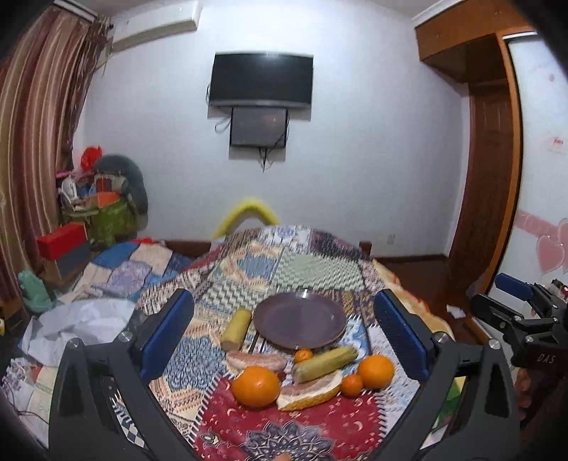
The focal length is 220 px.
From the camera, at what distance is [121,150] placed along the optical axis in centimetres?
137.6

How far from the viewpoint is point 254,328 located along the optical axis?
40.2 cm

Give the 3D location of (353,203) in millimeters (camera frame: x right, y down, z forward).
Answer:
(562, -208, 1730)

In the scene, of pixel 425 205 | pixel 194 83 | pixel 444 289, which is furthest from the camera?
pixel 425 205

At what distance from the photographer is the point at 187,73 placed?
1256mm

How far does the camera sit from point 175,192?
1557 mm

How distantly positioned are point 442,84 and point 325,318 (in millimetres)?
2425

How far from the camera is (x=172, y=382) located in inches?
9.31

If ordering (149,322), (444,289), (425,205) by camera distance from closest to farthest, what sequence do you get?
(149,322), (444,289), (425,205)

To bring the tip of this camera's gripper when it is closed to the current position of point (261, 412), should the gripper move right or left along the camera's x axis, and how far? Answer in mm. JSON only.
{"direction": "left", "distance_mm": 32}

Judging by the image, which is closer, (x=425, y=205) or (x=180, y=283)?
(x=180, y=283)

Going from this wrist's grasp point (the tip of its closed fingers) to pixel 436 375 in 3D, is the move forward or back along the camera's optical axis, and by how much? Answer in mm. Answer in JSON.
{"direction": "back", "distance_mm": 85}

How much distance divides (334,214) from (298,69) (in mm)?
1182

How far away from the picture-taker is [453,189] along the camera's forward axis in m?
1.774

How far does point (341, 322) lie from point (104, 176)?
1.808 metres

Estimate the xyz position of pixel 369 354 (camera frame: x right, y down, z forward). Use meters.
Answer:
(0.158, 0.234, 0.336)

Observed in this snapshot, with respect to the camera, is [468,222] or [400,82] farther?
[468,222]

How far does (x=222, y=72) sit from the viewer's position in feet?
4.039

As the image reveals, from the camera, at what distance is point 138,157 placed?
55.89 inches

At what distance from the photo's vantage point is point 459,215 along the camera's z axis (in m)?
1.792

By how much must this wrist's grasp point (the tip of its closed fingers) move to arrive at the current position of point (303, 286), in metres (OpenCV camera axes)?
(0.053, 0.126, 0.459)

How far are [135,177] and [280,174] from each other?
113.8 centimetres

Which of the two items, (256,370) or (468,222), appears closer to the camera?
(256,370)

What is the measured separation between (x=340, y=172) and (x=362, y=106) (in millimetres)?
584

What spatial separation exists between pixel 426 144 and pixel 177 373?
2.227 meters

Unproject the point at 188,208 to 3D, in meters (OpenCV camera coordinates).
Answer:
(-0.760, -0.161, 1.609)

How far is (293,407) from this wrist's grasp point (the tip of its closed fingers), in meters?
0.233
